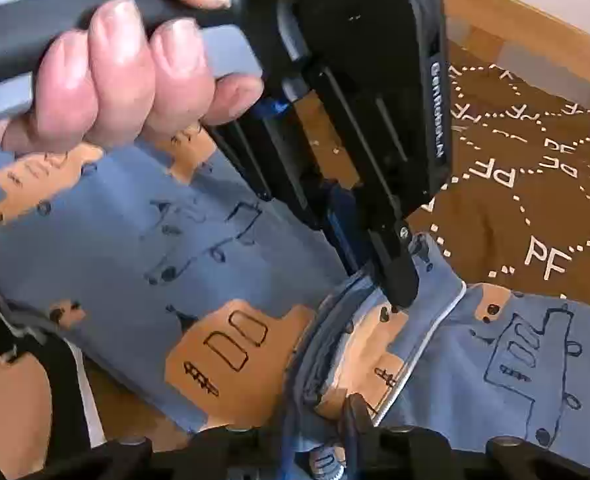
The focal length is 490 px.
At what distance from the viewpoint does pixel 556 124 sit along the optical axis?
0.453 metres

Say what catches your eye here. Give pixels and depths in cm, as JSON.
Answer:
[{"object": "pants", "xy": [129, 237], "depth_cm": 22.6}]

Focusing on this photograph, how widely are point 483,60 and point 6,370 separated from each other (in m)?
0.550

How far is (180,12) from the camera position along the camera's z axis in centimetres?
12.3

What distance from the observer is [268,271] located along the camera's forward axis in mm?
228

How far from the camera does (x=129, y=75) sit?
0.109m

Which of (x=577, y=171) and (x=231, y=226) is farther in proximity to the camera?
(x=577, y=171)

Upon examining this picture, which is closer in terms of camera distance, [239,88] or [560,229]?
[239,88]

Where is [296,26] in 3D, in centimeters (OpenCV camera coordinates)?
(0.0, -6.7, 14.4)

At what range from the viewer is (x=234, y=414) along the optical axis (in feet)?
0.514

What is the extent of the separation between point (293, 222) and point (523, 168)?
189 millimetres

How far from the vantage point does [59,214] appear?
0.756ft

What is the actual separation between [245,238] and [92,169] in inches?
4.01

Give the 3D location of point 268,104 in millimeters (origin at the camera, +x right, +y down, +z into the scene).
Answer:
(-10, -50, 176)

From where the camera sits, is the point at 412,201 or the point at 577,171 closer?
the point at 412,201

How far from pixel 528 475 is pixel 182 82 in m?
0.117

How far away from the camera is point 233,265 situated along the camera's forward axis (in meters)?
0.225

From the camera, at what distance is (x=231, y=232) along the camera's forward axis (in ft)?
0.817
